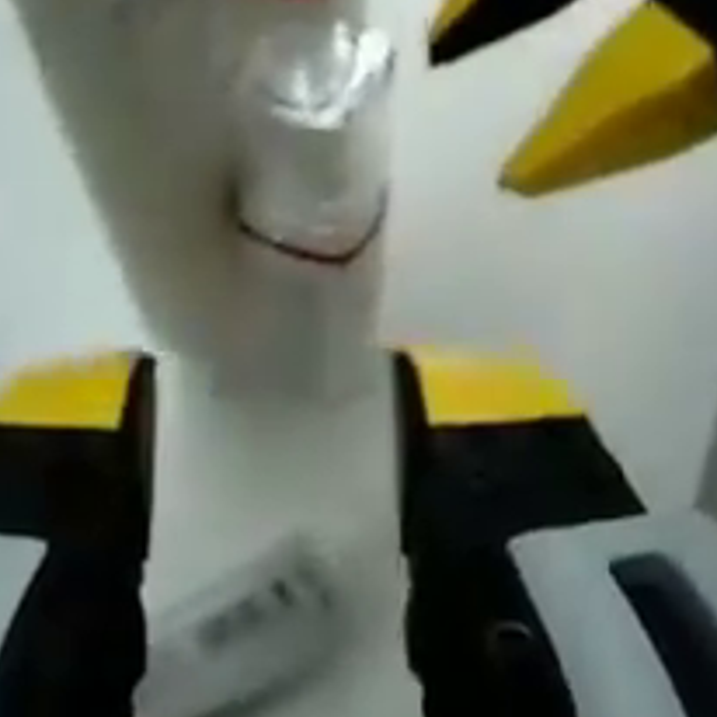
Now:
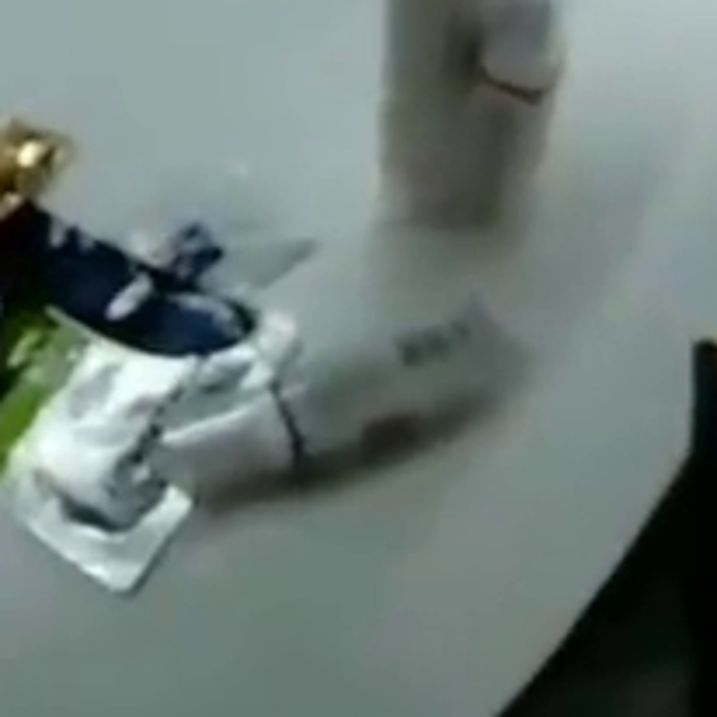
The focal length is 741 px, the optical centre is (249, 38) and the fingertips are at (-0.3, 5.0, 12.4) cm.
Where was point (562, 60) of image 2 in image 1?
[379, 186]
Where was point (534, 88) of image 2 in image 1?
[343, 251]
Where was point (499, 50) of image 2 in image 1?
[278, 188]
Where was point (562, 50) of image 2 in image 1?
[377, 169]
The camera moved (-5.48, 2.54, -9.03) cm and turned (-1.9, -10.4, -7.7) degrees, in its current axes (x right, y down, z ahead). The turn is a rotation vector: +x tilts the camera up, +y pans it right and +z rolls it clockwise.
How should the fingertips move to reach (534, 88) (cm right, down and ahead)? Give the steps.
Same point in image 1: (343, 251)
Lens distortion: large, but it has little effect on this depth
Corrected for the turn = (343, 251) rotated by (1.9, 10.4, 7.7) degrees = (453, 252)
Parallax in y = 252 − 88 = 164 px
Pixels from centre = 252 − 38 = 214 px
Depth = (focal length × move down − pixels from centre × move ahead) ÷ parallax = (741 × 2.54 − 214 × (-9.03)) ÷ 164 = (1882.14 − (-1932.42)) ÷ 164 = 3814.56 ÷ 164 = 23.3 cm
Right of the camera ≈ 9.4 cm
Down from the camera ≈ 1.7 cm
Offset = (right, down, depth) − fingertips = (9.4, 1.7, 23.3) − (-0.3, 5.0, 12.4) = (9.7, -3.3, 10.9) cm
Would the fingertips close on that exact spot? no
